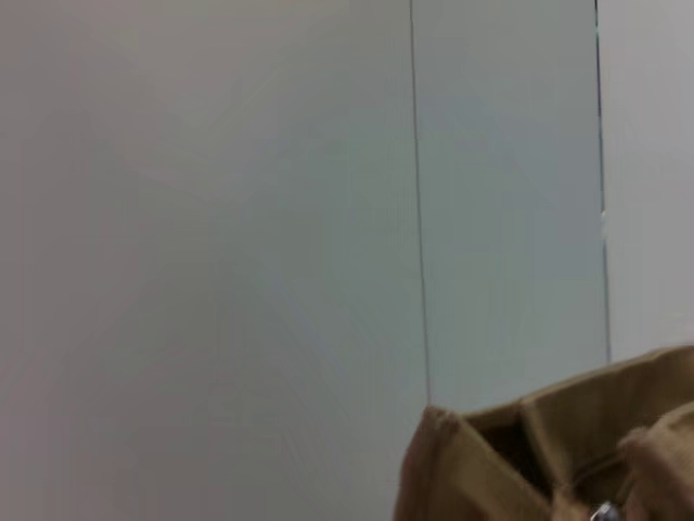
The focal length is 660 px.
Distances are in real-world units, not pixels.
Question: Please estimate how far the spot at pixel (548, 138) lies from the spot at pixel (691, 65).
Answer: 7.9 inches

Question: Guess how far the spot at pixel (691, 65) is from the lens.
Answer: 32.2 inches

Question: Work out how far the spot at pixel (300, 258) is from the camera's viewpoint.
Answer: 21.9 inches

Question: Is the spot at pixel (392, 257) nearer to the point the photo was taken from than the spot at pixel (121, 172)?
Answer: no

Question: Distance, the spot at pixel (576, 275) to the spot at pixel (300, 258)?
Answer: 17.9 inches

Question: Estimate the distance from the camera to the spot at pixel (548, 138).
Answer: 31.8 inches

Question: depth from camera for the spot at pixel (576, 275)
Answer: 33.8 inches

